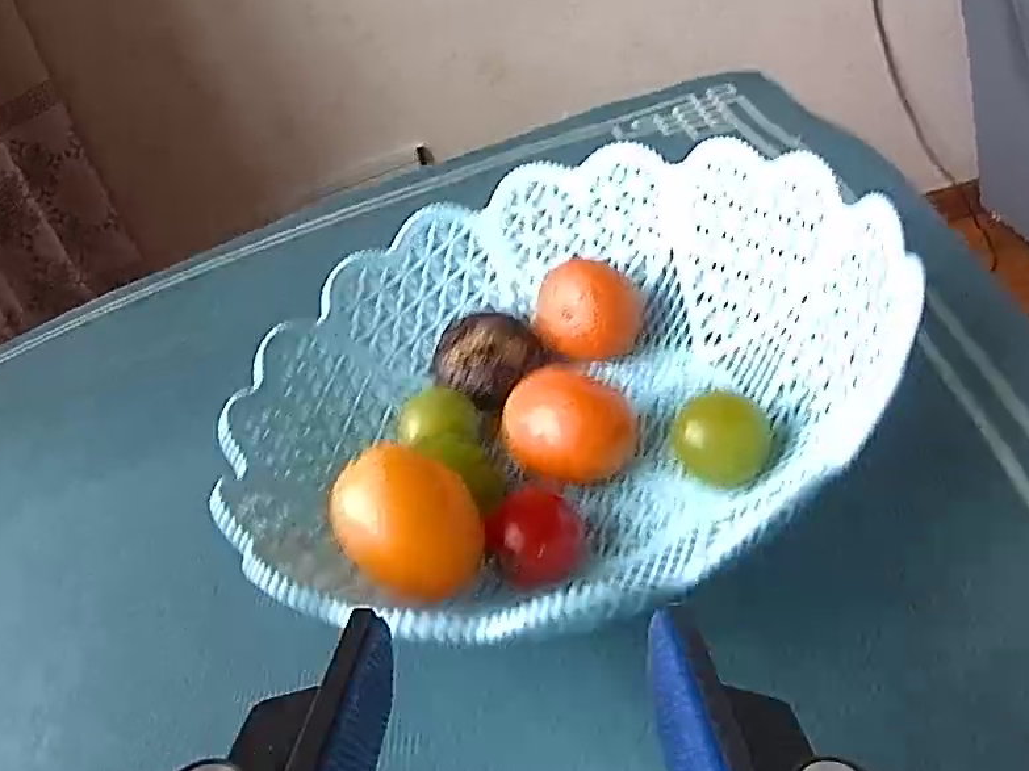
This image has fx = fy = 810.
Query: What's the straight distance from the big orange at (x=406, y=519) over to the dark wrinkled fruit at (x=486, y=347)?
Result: roughly 98 mm
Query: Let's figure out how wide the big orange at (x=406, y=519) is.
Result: roughly 43 mm
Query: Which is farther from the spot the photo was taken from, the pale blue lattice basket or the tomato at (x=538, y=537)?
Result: the pale blue lattice basket
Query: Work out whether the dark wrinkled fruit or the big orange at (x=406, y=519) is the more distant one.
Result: the dark wrinkled fruit
